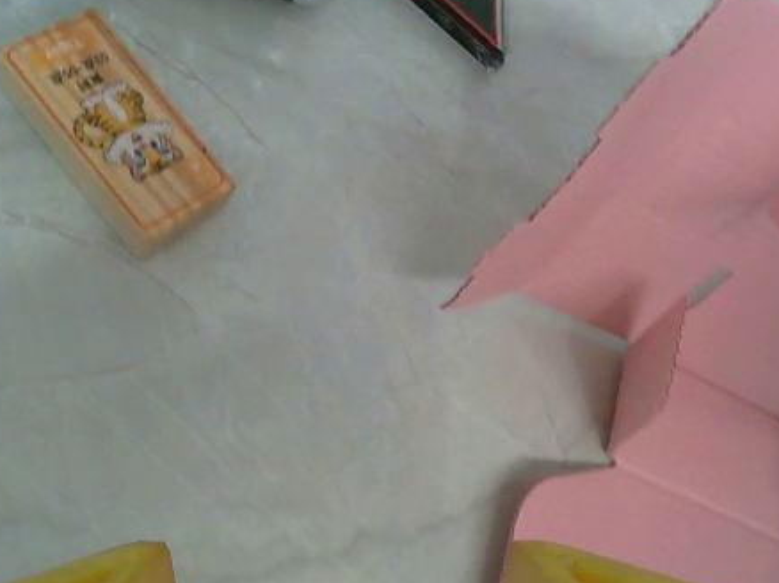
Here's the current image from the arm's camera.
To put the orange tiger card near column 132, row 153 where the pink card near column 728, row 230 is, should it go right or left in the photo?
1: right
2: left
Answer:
1: right
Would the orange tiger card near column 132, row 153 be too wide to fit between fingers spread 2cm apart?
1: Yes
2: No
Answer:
1: Yes
